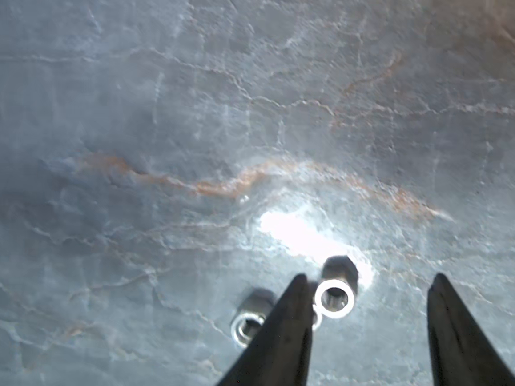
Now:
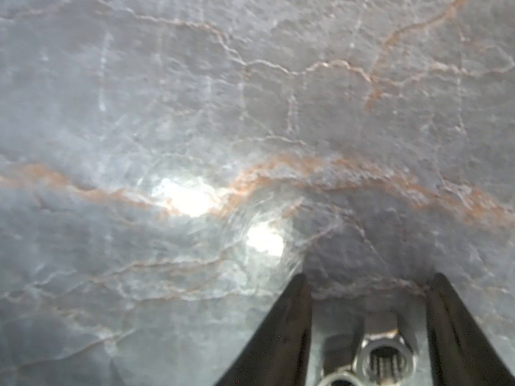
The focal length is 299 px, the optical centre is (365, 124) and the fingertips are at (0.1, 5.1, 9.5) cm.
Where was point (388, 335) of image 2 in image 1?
[338, 280]
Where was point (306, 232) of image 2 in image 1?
[287, 210]
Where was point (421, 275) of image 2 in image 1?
[363, 243]
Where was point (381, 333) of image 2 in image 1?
[334, 279]
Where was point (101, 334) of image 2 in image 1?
[147, 270]
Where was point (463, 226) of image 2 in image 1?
[392, 213]
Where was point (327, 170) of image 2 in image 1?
[303, 171]
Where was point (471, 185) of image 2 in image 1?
[398, 186]
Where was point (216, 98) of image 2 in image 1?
[231, 120]
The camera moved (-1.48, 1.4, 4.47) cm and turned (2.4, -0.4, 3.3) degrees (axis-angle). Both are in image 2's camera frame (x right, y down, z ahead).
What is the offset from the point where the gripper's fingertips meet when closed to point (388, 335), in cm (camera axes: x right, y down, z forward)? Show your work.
Match in image 1: (338, 280)
Lens distortion: small
With the camera's turn undone = (338, 280) rotated by (-2.4, 0.4, -3.3) degrees = (349, 297)
Parallax in x = 349 - 388 = -39 px
Pixels from centre = 349 - 365 = -16 px
Depth = (focal length * move right - pixels from centre * move ahead) / parallax = (299 * (-1.48) - (-16) * 4.47) / (-39) = (-442.52 - (-71.52)) / (-39) = -371 / (-39) = 9.5 cm
Right of the camera ~ 0.7 cm
Down from the camera ~ 6.3 cm
From the fingertips = (right, down, depth) - fingertips = (0.7, 6.3, 9.5) - (0.1, 5.1, 9.5) = (0.6, 1.2, 0.0) cm
Is that point where the fingertips would close? maybe
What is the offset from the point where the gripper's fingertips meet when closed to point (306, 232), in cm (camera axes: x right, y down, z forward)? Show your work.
Match in image 1: (287, 210)
Lens distortion: small, but non-square pixels can throw off triangulation
Depth by eye ~ 9.2 cm
Right of the camera ~ -1.9 cm
Down from the camera ~ 3.1 cm
From the fingertips = (right, down, depth) - fingertips = (-1.9, 3.1, 9.2) - (0.1, 5.1, 9.5) = (-2.0, -2.0, -0.3) cm
Is that point where the fingertips would close? no
